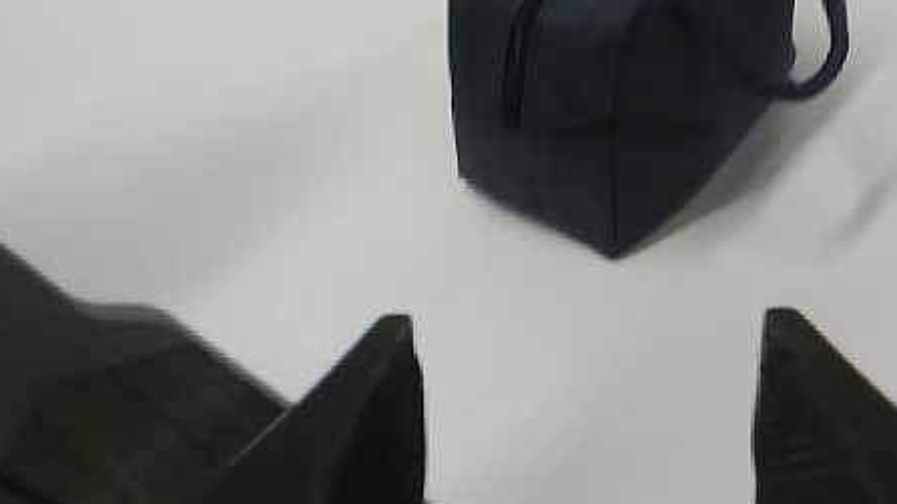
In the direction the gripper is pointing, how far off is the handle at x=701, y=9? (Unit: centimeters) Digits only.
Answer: 36.5
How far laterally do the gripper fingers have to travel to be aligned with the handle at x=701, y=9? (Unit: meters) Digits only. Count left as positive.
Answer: -0.064
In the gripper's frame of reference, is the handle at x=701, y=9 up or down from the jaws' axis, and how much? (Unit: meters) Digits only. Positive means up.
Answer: -0.052
